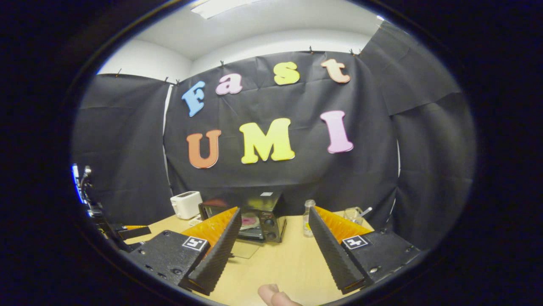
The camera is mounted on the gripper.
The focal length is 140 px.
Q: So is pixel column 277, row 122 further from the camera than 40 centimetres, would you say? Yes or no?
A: yes
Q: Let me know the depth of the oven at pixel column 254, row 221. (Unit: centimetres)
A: 58 centimetres
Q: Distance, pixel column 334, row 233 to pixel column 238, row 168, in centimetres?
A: 83 centimetres
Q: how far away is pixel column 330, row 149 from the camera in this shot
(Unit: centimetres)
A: 76 centimetres
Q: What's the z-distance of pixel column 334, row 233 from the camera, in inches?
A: 3 inches
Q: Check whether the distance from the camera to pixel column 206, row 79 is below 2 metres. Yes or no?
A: yes
